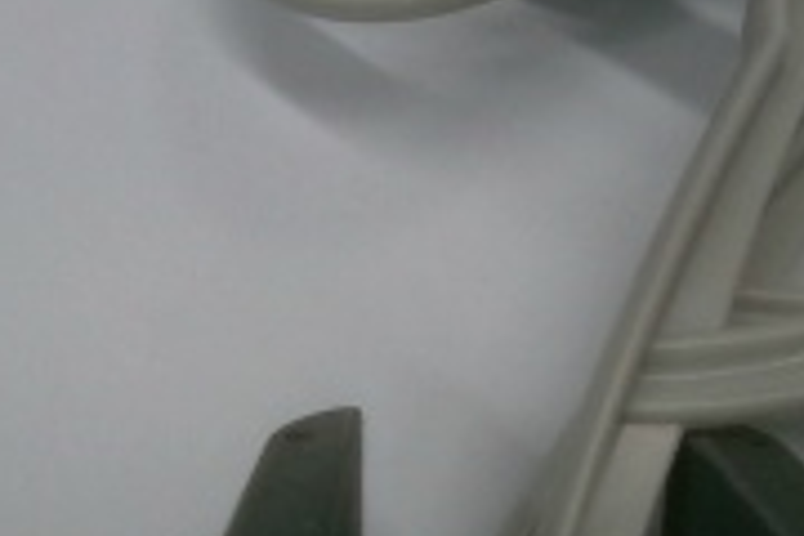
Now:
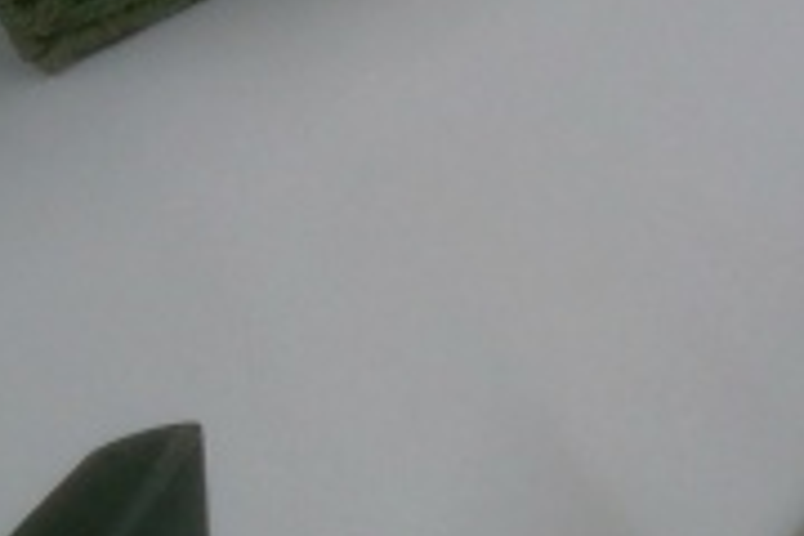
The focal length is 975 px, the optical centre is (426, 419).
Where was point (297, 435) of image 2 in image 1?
out of view
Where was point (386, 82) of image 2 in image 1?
out of view
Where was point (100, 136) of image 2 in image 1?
out of view
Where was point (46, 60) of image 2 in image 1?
out of view
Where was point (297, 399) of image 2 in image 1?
out of view
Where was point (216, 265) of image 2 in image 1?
out of view
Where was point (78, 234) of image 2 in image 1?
out of view
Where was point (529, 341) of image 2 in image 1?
out of view
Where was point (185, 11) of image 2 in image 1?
out of view
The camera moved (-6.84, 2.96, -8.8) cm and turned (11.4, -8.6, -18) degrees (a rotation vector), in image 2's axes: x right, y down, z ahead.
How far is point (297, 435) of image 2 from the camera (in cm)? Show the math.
Same point in image 1: out of view, so can't triangulate
Depth ≈ 22.4 cm
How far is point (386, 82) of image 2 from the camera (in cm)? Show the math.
Same point in image 1: out of view, so can't triangulate
Depth ≈ 28.7 cm
